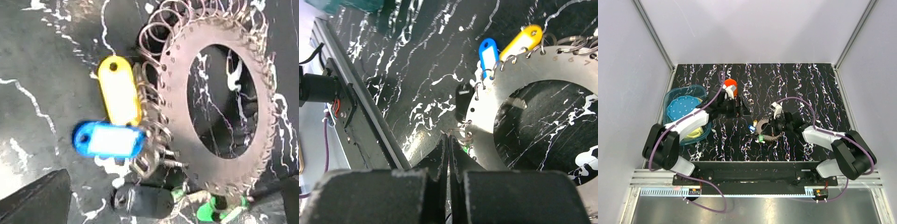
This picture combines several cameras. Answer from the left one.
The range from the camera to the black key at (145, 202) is 0.28 m.
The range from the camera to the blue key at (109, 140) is 0.25 m.
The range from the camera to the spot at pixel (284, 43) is 0.36 m.
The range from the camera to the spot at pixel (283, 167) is 0.39 m.
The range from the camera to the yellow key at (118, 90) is 0.25 m.
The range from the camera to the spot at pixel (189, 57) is 0.28 m.
